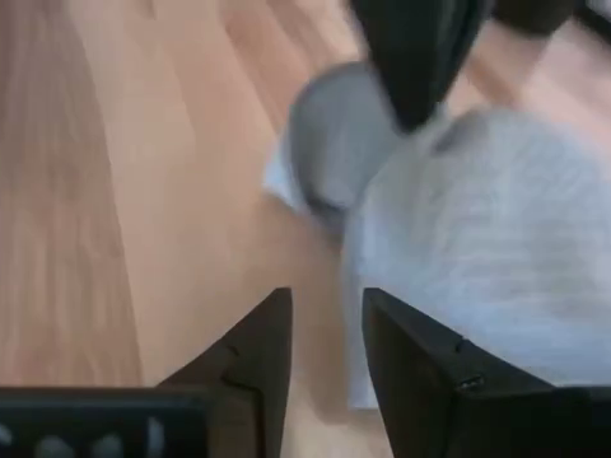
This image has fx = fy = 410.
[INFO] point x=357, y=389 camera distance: 142 mm.
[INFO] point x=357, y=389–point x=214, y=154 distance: 128 mm.
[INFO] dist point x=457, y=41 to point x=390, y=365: 104 mm.
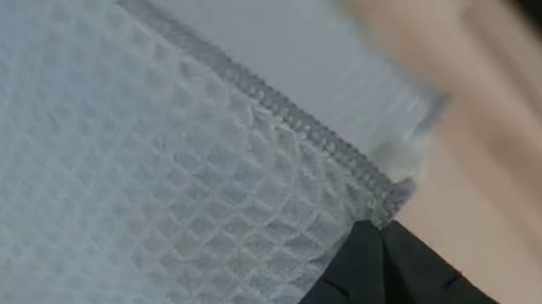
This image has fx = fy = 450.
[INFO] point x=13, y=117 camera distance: 163 mm.
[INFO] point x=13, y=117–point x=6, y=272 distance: 52 mm.
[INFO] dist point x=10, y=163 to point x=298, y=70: 134 mm.
